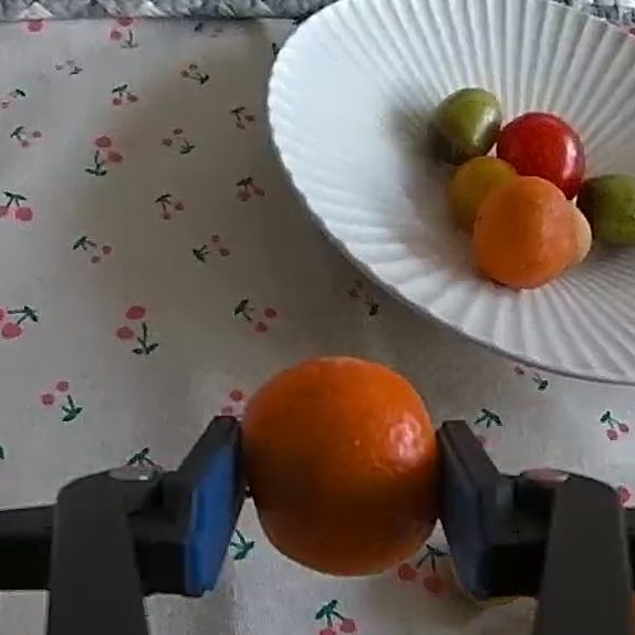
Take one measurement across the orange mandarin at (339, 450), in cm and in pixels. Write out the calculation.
Real size ≈ 3.8 cm
Edge pixels: (328, 358), (356, 576)
Size in the image = √((356 - 328)² + (576 - 358)²) = 220 px
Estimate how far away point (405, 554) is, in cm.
13.3
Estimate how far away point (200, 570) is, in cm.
10.0
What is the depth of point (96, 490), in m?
0.10
